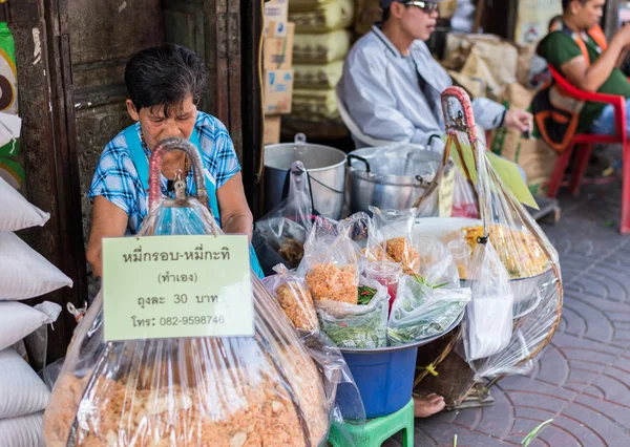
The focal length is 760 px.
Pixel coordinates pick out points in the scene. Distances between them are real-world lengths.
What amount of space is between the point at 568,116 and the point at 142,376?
13.5 feet

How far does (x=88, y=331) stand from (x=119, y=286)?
166mm

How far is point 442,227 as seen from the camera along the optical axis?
3.07 m

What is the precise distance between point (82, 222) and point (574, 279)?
8.77 ft

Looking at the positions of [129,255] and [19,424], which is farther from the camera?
[19,424]

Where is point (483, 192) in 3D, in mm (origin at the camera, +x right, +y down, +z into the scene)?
(576, -106, 2598)

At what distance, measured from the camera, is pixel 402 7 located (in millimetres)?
3666

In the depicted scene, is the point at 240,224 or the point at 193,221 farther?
the point at 240,224

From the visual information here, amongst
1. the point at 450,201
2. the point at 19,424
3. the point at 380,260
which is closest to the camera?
the point at 19,424

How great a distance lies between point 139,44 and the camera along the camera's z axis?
2.82 metres

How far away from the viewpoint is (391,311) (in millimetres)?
2320

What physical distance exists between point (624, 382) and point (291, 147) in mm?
1751

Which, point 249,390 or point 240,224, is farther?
point 240,224

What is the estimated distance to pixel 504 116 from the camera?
398cm

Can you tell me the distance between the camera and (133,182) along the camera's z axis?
2.30 m

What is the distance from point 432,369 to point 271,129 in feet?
6.04

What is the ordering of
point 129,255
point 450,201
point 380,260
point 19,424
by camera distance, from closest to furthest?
1. point 129,255
2. point 19,424
3. point 380,260
4. point 450,201

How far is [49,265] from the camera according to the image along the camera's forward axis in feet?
7.30

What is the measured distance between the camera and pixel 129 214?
2.32 m

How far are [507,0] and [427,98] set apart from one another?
7.07 feet

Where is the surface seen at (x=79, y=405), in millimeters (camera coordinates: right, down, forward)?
(-513, 397, 1654)

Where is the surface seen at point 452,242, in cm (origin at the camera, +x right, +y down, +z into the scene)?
(51, 7, 283)

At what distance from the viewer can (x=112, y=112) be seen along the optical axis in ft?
9.00
